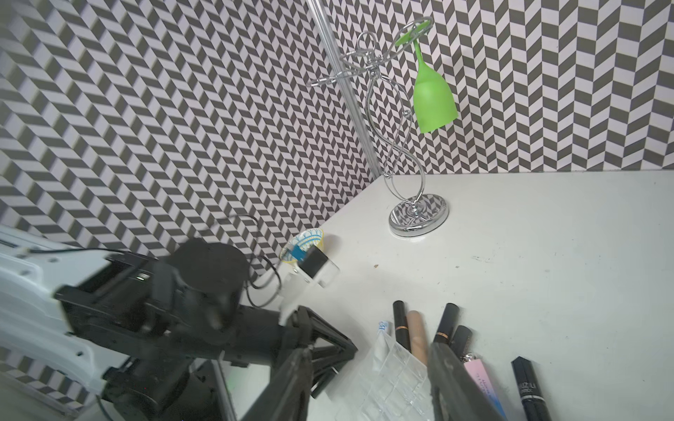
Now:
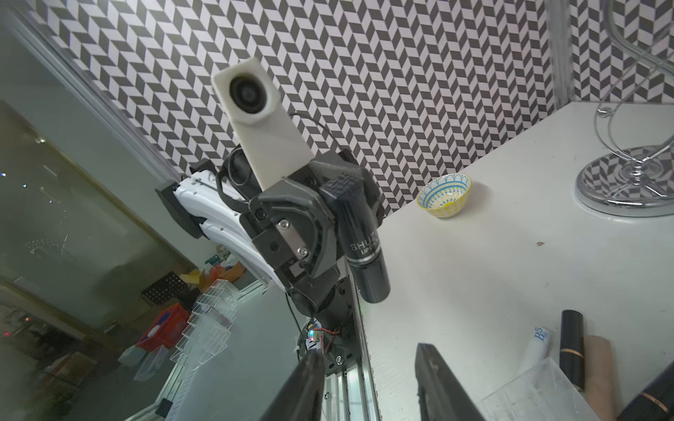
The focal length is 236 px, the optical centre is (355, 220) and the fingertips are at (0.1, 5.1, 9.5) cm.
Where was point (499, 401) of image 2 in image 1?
[363, 393]
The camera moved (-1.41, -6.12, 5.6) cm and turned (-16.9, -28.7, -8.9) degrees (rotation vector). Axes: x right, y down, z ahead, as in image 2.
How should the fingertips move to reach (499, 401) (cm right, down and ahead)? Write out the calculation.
In image 1: (363, 393)
Lens distortion: small
With the camera's turn undone = (363, 393) rotated by (16.9, 28.7, 8.9) degrees = (460, 323)
Shift in y = 323 - 401 = -78 px
Pixels from centre = 323 - 220 = 103 px
Depth = (focal length · move down - pixels from centre · move ahead) / shift = (236 · (-6.12) - 103 · 5.6) / (-78) = (-1444.32 - 576.8) / (-78) = -2021.12 / (-78) = 25.9 cm
Right of the camera ≈ 15.7 cm
Down from the camera ≈ 18.7 cm
From the fingertips = (right, down, depth) - fingertips = (15.7, 18.7, 25.9) - (0.1, 5.1, 9.5) = (15.6, 13.6, 16.4) cm
Would closing now pinch that exact spot? no
